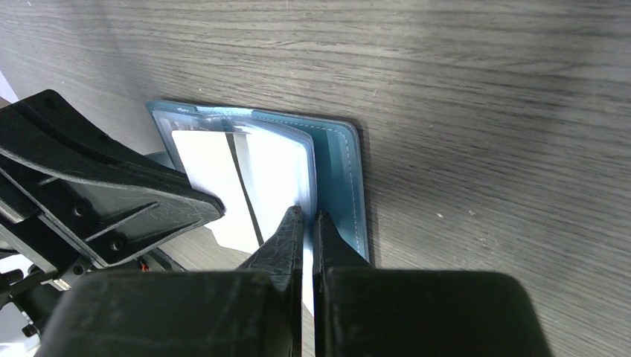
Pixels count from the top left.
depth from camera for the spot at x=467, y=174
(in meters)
The depth is 0.105 m.
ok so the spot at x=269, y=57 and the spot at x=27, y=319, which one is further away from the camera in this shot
I think the spot at x=27, y=319.
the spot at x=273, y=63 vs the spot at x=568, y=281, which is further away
That would be the spot at x=273, y=63.
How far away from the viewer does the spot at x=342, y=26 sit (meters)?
The spot at x=342, y=26 sits about 0.106 m away.
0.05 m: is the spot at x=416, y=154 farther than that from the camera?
yes
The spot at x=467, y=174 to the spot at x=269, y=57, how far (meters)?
About 0.089 m, straight-line.
